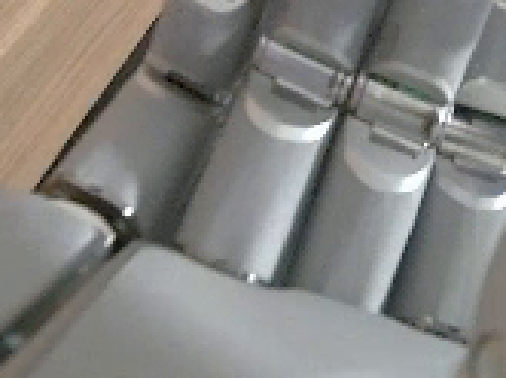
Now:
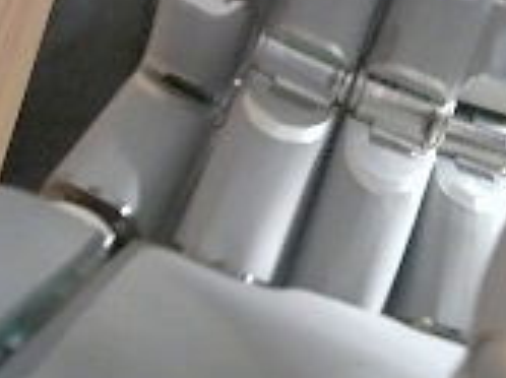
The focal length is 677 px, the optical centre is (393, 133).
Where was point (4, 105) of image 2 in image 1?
[73, 108]
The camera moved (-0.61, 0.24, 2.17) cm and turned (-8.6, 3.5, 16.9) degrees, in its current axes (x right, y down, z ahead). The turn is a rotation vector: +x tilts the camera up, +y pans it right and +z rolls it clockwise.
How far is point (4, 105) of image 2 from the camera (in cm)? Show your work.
Same point in image 1: (73, 108)
Lens distortion: small
With the camera's turn undone = (73, 108) rotated by (8.6, -3.5, -16.9) degrees = (11, 109)
Disparity in x = 11 - 4 = 7 px, too small to triangulate
Estimated depth: about 52.9 cm
